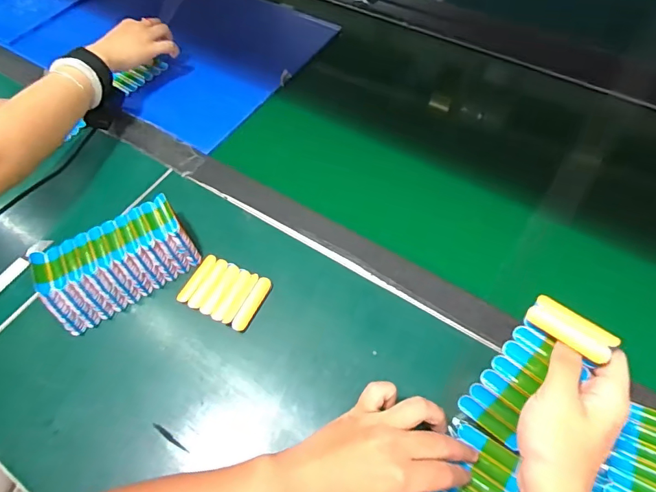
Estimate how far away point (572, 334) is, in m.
0.347
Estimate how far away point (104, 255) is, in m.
0.461
